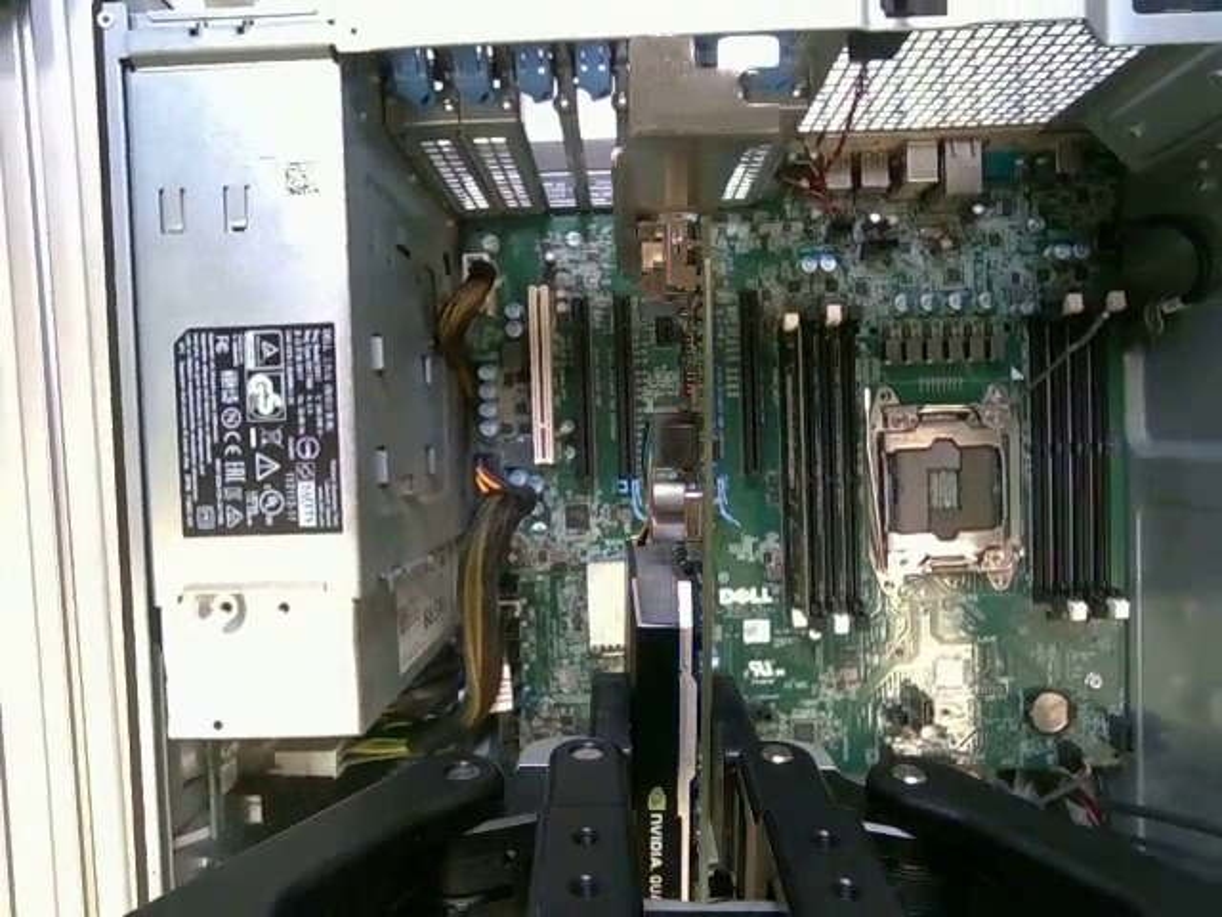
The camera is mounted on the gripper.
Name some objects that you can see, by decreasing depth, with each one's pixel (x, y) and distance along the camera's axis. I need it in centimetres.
1. metal computer case: [84, 828], 40.3 cm
2. silver CPU socket: [946, 480], 37.2 cm
3. green motherboard: [942, 297], 36.9 cm
4. black cable bundle: [463, 308], 30.7 cm
5. black cable bundle: [485, 547], 29.5 cm

